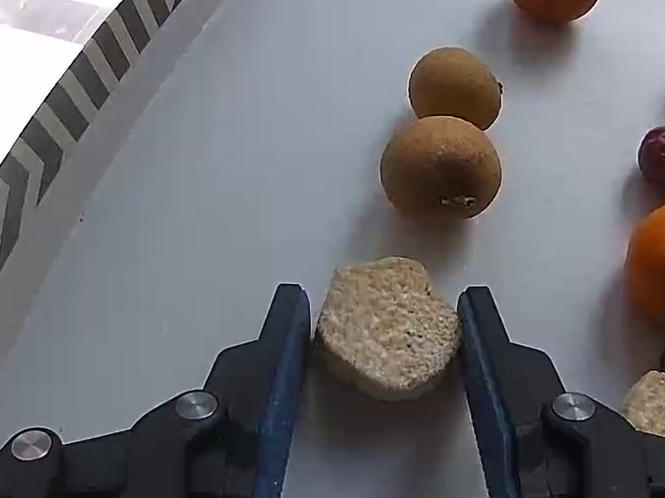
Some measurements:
I'm wondering whether the beige chunk is less wide than 0.5 inches.
a. No
b. Yes
a
I'd like to know which is nearer the camera: the tray or the beige chunk.
a. the tray
b. the beige chunk
b
